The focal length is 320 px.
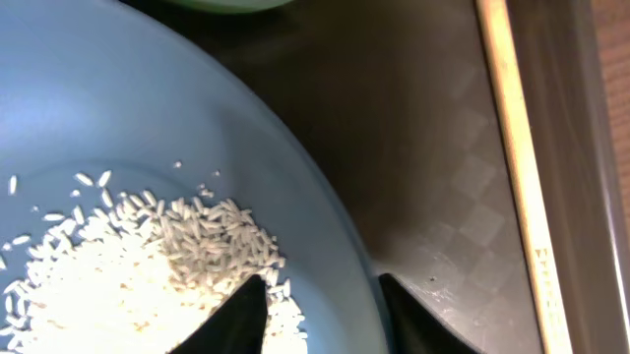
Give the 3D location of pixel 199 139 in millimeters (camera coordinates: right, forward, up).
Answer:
(-38, 104, 13)

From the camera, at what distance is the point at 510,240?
0.361ft

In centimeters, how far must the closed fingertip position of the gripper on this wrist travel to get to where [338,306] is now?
1.2

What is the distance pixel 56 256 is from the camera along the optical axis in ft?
0.376

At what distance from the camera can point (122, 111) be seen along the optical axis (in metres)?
0.104

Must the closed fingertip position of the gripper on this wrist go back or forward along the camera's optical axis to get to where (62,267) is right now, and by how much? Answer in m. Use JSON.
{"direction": "forward", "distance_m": 0.019}

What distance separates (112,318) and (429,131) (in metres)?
0.129

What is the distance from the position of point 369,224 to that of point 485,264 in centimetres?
4.3

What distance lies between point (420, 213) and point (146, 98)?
0.098 meters

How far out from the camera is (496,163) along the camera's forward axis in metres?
0.108

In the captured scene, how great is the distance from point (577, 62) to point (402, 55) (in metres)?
0.057

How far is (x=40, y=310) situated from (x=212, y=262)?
70 mm

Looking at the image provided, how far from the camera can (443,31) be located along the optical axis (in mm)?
105

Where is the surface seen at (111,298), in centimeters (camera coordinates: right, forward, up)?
(-7.3, 11.3, -4.3)

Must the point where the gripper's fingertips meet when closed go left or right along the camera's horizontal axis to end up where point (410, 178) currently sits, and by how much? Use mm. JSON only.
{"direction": "right", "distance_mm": 33}

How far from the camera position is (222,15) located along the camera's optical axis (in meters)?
0.108

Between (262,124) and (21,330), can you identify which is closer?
(262,124)

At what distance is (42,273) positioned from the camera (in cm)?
11.6

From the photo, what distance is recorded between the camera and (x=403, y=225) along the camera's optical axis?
112mm

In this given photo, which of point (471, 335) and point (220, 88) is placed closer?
point (220, 88)

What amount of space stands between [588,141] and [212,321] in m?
0.126

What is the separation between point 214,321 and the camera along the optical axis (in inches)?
2.63

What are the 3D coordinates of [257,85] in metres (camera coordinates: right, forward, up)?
(-0.021, 0.110, 0.032)

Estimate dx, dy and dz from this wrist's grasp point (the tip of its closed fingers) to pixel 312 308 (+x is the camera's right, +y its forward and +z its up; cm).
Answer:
(-0.1, 1.3, -1.1)
